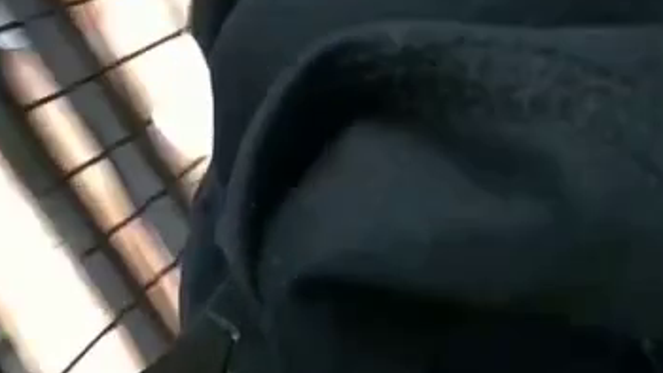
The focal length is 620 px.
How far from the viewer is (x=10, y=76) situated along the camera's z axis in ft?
0.874

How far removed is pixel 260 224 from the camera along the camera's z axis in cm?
8.2

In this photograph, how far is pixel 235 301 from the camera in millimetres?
78

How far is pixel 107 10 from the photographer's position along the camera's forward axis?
254 mm

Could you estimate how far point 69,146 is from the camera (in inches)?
11.11

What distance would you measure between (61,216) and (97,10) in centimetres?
10.5

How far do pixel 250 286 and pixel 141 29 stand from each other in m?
0.206

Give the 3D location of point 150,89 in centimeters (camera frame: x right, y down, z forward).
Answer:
(-8.1, -4.3, 26.6)

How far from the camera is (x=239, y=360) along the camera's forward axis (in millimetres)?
64

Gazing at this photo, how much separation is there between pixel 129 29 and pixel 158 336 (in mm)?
158

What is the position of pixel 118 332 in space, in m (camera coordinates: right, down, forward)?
(-0.116, 0.080, 0.322)

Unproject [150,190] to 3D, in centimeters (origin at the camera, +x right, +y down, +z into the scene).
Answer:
(-8.5, 0.2, 28.0)

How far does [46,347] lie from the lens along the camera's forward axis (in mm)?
354

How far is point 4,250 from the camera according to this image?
0.327 meters

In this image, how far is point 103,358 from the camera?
344 mm
